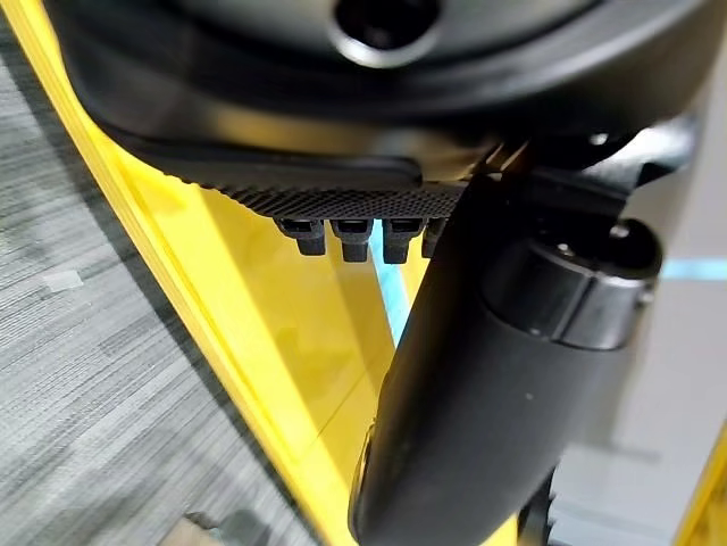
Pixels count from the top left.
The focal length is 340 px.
Point <70, 298> sits deeper in the scene than point <408, 71>, by 51 cm.
The nearer to the camera, of point <610, 67> and point <401, 400>, is point <610, 67>.
Measured from the camera, point <61, 250> is 54 cm away.
Point <127, 325> appears at a camera distance of 62 cm.
The camera sees point <178, 493> at a depth of 71 cm.
The distance of point <610, 67> from point <70, 298> is about 74 cm.
